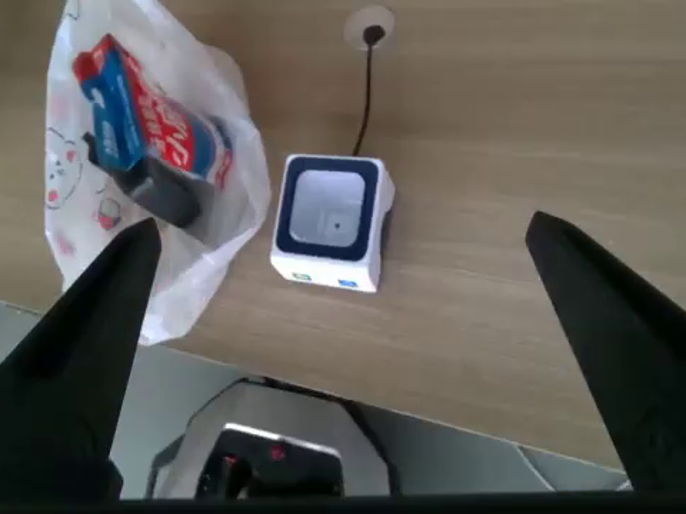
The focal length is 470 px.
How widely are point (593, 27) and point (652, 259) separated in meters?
0.233

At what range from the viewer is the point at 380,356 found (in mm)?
433

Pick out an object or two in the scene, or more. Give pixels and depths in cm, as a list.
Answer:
- scanner (333, 222): 40.9 cm

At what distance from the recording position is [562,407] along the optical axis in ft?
1.303

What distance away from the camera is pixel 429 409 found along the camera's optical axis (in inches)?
16.36

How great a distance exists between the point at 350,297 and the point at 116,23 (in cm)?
37.5

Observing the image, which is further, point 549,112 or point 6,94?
point 6,94

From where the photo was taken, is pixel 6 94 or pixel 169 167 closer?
pixel 169 167

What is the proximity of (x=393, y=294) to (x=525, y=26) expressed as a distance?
0.305 metres

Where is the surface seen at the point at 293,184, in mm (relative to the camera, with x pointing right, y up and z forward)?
(-45, 65, 420)

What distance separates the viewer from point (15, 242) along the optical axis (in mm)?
543

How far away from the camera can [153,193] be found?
44.8 cm

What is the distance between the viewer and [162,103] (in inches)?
17.87

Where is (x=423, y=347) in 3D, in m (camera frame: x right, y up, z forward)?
(0.072, -0.082, 0.428)

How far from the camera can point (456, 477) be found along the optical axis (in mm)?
1029

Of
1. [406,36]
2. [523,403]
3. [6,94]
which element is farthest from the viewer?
[6,94]

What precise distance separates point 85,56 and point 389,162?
0.316m

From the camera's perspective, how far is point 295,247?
1.345 ft
